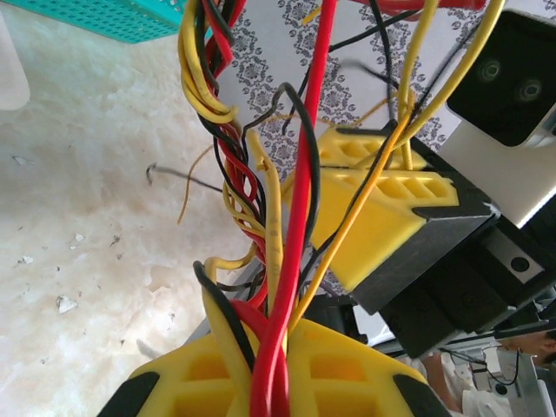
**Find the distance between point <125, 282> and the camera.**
Approx. 315 millimeters.

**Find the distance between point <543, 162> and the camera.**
Approx. 131 millimeters.

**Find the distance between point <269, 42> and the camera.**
Approx. 682 millimeters.

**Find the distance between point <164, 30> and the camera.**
Approx. 410 millimeters.

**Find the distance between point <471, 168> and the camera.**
Approx. 152 millimeters.

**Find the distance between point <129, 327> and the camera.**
Approx. 301 millimeters.

